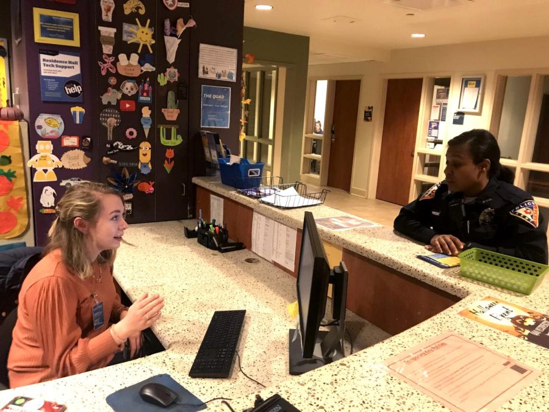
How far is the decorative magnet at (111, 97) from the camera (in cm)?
242.4
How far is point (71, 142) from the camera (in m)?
2.379
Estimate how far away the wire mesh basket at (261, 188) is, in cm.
241.4
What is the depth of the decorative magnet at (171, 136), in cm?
266.0
